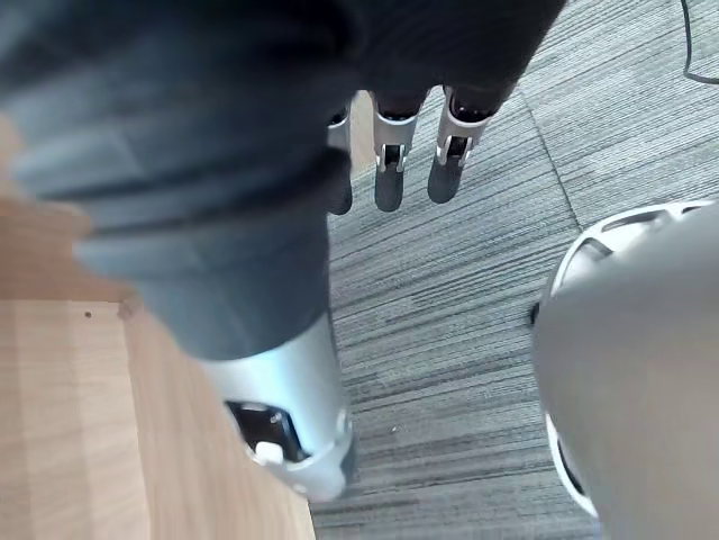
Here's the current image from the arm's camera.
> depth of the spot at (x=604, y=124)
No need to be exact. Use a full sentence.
In this image, the depth of the spot at (x=604, y=124) is roughly 52 cm.
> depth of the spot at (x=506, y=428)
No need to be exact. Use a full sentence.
The spot at (x=506, y=428) is at a depth of 54 cm.
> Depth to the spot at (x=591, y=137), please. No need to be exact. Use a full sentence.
Measured from the camera, the spot at (x=591, y=137) is 53 cm away.
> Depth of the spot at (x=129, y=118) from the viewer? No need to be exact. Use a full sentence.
The spot at (x=129, y=118) appears at a camera distance of 4 cm.
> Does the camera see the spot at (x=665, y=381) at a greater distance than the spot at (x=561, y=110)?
no
